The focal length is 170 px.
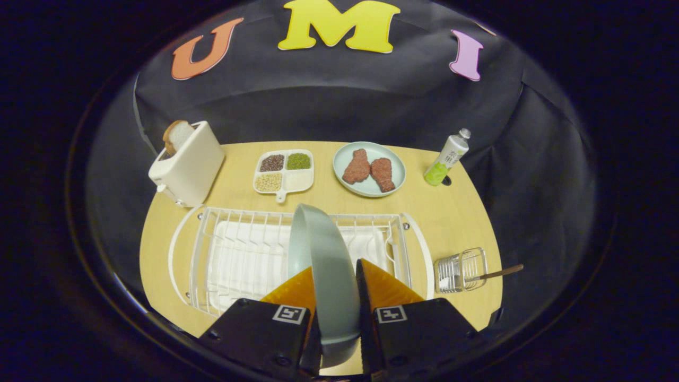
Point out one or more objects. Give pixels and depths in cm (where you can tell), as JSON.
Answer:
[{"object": "small wire basket", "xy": [460, 269]}, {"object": "white wire dish rack", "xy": [238, 254]}, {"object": "bottle", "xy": [448, 158], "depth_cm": 38.2}, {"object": "white toaster", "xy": [188, 162]}, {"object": "pale grey-green plate", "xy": [323, 254]}]

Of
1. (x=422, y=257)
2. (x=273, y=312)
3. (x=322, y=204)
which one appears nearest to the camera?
(x=273, y=312)

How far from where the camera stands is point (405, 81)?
1.382 ft

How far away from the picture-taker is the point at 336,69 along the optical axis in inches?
15.09

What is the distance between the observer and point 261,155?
0.49 metres

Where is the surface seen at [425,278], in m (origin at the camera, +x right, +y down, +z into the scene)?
(0.179, 0.214, 0.304)

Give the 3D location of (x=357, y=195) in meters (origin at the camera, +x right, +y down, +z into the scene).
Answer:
(0.033, 0.002, 0.439)

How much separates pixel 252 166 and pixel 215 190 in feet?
0.48

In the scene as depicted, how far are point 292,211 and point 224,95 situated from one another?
52.6 cm

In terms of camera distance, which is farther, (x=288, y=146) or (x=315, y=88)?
(x=288, y=146)

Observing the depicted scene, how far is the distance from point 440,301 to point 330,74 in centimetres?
60.3

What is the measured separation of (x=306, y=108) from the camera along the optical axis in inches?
19.82

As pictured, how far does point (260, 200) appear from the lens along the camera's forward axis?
40.4cm

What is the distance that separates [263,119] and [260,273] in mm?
559

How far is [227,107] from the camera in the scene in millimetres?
421

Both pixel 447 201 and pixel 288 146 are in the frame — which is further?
pixel 288 146

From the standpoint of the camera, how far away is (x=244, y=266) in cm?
28.7

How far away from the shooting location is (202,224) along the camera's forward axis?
0.27m
